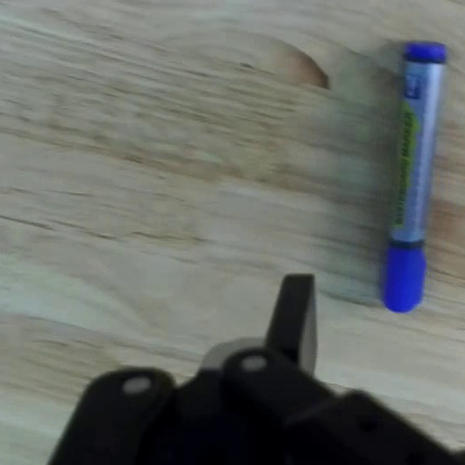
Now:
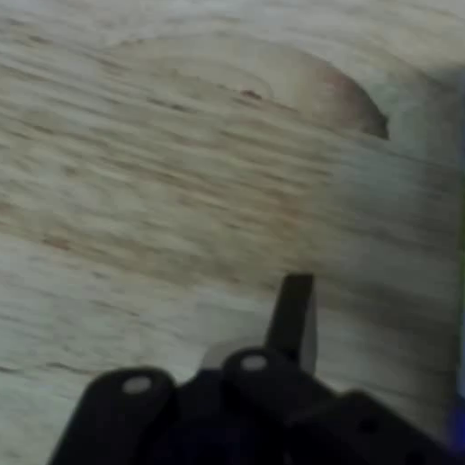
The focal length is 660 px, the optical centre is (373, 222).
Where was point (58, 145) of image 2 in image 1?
[132, 100]
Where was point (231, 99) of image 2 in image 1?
[234, 68]
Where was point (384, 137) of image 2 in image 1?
[327, 87]
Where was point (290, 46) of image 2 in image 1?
[268, 35]
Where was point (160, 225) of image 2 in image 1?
[196, 146]
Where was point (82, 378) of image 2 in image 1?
[154, 240]
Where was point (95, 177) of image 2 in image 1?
[156, 118]
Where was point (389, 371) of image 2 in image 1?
[340, 229]
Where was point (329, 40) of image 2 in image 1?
[291, 31]
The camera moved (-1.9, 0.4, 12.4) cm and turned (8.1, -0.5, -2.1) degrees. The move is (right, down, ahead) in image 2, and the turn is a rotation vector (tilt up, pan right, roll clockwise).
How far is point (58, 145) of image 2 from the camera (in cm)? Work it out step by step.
Same point in image 1: (132, 100)
Lens distortion: small
Corrected for the turn = (132, 100) rotated by (-8.1, 0.5, 2.1) degrees = (145, 186)
Shift in x = 145 - 58 = 87 px
Pixels from centre = 145 - 373 = -228 px
Depth = (focal length × move right - pixels from centre × move ahead) / shift = (660 × (-1.9) - (-228) × 12.4) / 87 = (-1254 - (-2827.2)) / 87 = 1573.2 / 87 = 18.1 cm
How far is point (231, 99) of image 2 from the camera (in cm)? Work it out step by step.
Same point in image 1: (234, 68)
Lens distortion: small
Corrected for the turn = (234, 68) rotated by (-8.1, 0.5, 2.1) degrees = (247, 159)
Shift in y = 159 - 99 = 60 px
Pixels from centre = 159 - 222 = -63 px
Depth = (focal length × move down - pixels from centre × move ahead) / shift = (660 × 0.4 - (-63) × 12.4) / 60 = (264 - (-781.2)) / 60 = 1045.2 / 60 = 17.4 cm
